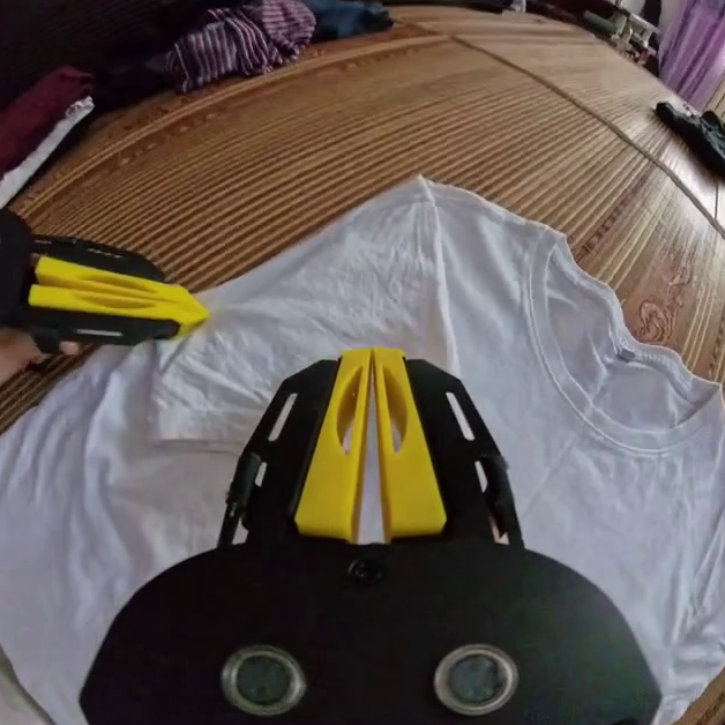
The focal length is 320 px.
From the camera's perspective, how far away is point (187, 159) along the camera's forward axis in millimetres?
350

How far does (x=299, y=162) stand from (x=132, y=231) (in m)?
0.225

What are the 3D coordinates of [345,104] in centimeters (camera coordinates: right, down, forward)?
(-2.7, -39.1, 39.7)

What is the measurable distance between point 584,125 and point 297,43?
60.4cm

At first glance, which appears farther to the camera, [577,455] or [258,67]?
[258,67]

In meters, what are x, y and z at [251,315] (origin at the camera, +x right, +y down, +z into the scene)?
(-0.097, -0.039, 0.271)

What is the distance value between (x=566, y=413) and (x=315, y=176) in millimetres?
373

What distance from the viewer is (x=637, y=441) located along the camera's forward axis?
251 mm

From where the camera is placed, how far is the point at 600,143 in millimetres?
399

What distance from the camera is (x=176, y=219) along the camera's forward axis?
31.5 centimetres

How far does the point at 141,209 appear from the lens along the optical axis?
321 millimetres

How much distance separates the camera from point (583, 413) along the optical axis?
262 mm

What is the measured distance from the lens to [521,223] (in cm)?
32.1

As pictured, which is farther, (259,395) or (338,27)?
(338,27)

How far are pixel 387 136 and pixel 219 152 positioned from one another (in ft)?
0.764

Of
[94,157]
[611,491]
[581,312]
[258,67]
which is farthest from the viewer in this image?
[258,67]

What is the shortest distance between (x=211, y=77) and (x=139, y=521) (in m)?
0.676

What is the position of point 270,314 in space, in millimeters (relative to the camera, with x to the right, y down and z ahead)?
(-80, -40, 274)

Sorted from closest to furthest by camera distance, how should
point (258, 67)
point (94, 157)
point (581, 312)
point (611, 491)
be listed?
point (611, 491) → point (581, 312) → point (94, 157) → point (258, 67)

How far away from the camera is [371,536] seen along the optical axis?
21.6 centimetres

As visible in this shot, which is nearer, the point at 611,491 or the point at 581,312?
the point at 611,491

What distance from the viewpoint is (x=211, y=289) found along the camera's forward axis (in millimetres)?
277

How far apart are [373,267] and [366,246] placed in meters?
0.025
